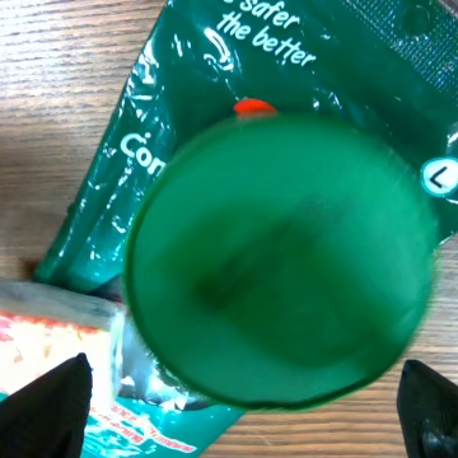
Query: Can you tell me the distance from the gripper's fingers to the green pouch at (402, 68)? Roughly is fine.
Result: 11 centimetres
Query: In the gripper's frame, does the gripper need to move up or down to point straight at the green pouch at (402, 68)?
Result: up
